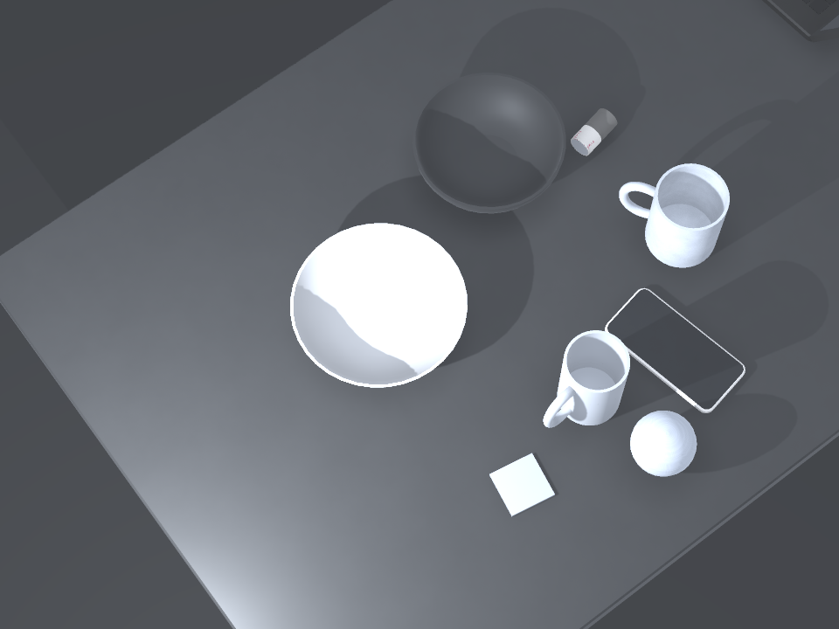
Input: distance from camera to the mug at pixel <686, 207>?
a. 1.0 metres
b. 3.6 metres
c. 1.9 metres
Output: c
Input: What is the Euclidean distance between pixel <44, 382> and the mug at pixel <686, 207>?
a. 1.2 metres
b. 2.0 metres
Output: a
Input: Work out how far the ball at pixel <663, 443> is from the camera's viewpoint.
a. 2.9 metres
b. 1.7 metres
Output: b
Input: i need the depth for the battery at pixel <593, 132>
a. 4.1 metres
b. 19.7 metres
c. 9.0 metres
d. 1.9 metres
Output: d
Input: I'd like the distance from the camera to pixel <830, 540>.
a. 1.6 metres
b. 2.5 metres
Output: b
Input: From where the camera stands, is pixel <44, 382> or pixel <387, 382> closer?
a. pixel <44, 382>
b. pixel <387, 382>
Output: b
Input: Give the depth of pixel <511, 192> relative to the camera.
a. 1.1 metres
b. 3.1 metres
c. 1.9 metres
Output: c
